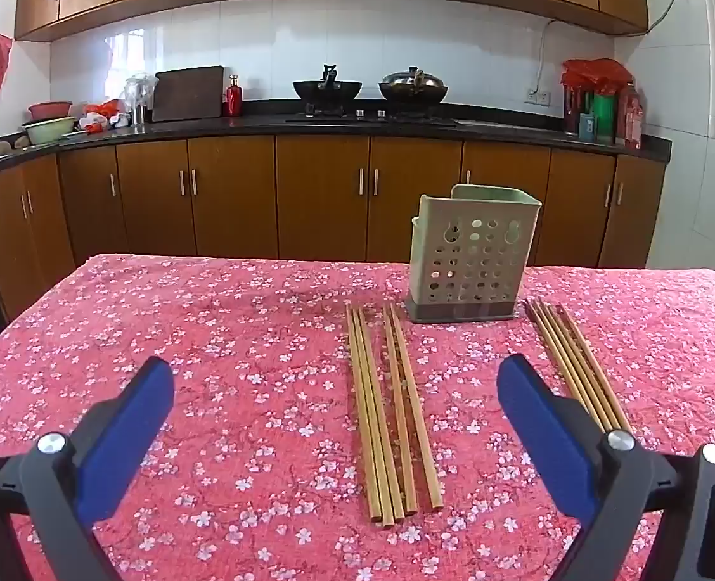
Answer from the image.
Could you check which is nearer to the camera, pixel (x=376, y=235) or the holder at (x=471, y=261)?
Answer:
The holder at (x=471, y=261), I think.
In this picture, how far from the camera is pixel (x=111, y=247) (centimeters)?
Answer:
About 162.3 cm.
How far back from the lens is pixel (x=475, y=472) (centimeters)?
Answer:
Close to 24.6 cm.
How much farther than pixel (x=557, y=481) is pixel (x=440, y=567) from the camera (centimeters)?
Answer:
Pixel (x=440, y=567) is farther by 10.8 cm.
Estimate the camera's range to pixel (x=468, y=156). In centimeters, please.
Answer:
Approximately 146.4 cm.
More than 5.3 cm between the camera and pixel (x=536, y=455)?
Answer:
Yes
